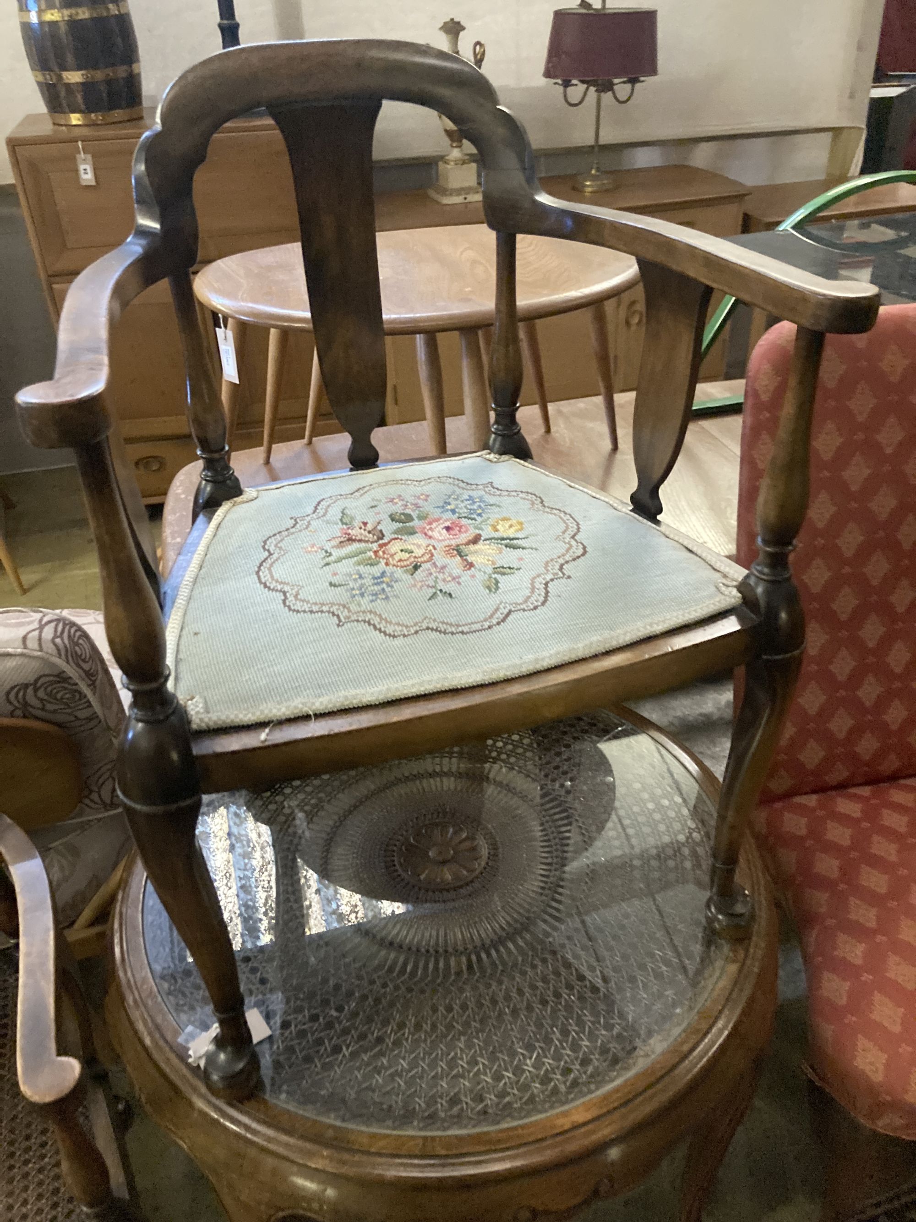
Q1. The white paper auction tag at (210,1036): how wide? In inches, please. Just the number.
A1. 1.5

Q2. Guess how far the tapestry seat cushion at (422,585) is from the lens. In inches, please. Just the number.
A2. 40.7

Q3. How long is the glass table surface at (460,928), as best you can tell? In inches, please. Just the number.
A3. 20.8

Q4. What is the maximum extent of the white paper auction tag at (210,1036)? In inches, please. Just the number.
A4. 2.7

Q5. How far from the camera would you say the glass table surface at (460,928) is? In inches, please. Just the number.
A5. 45.4

Q6. In the real world, how long is the tapestry seat cushion at (422,585)? In inches, please. Just the number.
A6. 18.9

